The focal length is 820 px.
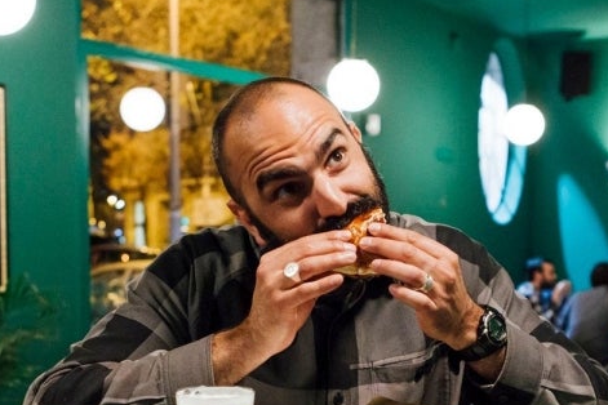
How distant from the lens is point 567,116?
10.0 meters

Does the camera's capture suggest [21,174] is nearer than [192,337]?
No

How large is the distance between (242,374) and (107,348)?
369 millimetres

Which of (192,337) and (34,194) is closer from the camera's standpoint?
(192,337)

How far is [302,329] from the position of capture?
1723 mm

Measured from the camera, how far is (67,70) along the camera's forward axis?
4.91 m

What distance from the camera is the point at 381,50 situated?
7686 millimetres

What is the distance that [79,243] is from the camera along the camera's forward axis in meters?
4.99

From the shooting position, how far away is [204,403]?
1.11 meters

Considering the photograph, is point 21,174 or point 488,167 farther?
point 488,167

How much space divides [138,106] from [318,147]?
4114mm

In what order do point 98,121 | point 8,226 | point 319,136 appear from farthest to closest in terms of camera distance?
point 98,121 > point 8,226 > point 319,136

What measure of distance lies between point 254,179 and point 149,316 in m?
0.37

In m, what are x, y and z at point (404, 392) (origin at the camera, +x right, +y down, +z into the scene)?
(0.21, 0.40, 1.70)

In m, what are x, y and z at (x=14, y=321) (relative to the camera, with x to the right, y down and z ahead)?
(-1.57, 0.65, 4.48)

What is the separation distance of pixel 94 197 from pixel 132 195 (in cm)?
51

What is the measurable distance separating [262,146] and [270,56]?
5572mm

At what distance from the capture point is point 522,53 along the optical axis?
1008 cm

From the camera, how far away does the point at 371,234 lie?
1383mm

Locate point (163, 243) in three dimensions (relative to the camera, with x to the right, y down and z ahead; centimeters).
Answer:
(-103, 30, 604)

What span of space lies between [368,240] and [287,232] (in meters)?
0.36

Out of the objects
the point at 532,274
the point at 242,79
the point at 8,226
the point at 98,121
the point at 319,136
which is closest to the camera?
the point at 319,136

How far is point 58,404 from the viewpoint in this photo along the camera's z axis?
1.50 m
